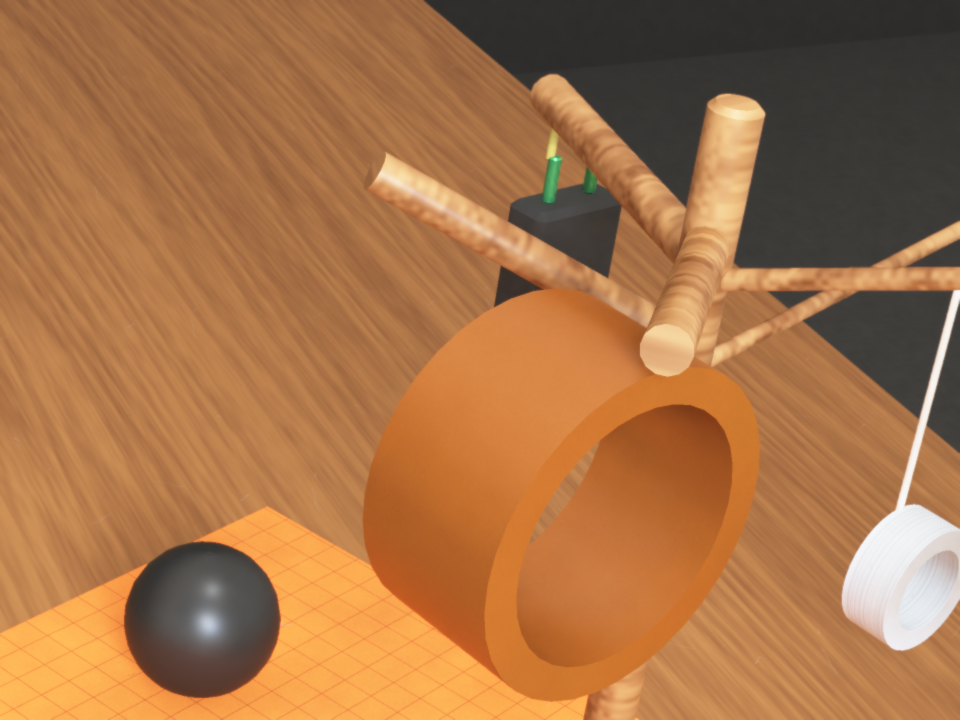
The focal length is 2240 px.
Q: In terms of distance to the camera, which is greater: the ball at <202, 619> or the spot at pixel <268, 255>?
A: The farther one is the spot at pixel <268, 255>.
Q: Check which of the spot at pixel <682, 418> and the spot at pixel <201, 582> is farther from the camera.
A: The spot at pixel <201, 582> is the more distant one.
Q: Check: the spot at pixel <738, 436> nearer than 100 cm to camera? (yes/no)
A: Yes
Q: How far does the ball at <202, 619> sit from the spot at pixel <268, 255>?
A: Around 40.7 cm, point to point.
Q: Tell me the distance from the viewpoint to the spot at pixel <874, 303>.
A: Looks like 295.6 cm.
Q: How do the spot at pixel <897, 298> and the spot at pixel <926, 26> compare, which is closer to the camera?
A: Looks like the spot at pixel <897, 298>.
